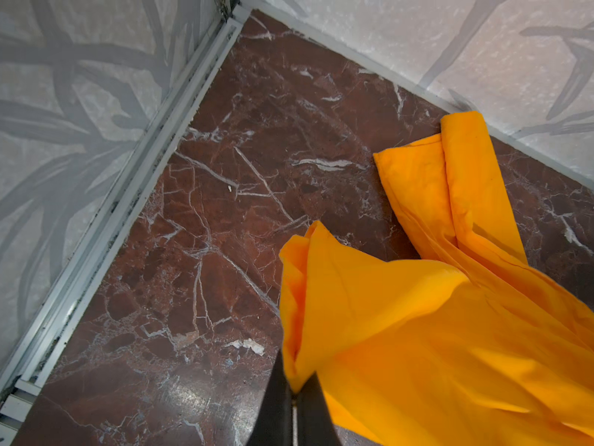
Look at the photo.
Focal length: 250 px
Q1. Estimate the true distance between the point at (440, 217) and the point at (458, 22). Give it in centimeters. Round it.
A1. 27cm

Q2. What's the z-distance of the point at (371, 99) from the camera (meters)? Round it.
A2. 0.43m

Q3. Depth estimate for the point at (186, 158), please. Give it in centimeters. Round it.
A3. 38cm

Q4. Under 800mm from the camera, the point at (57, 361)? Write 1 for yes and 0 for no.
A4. 1

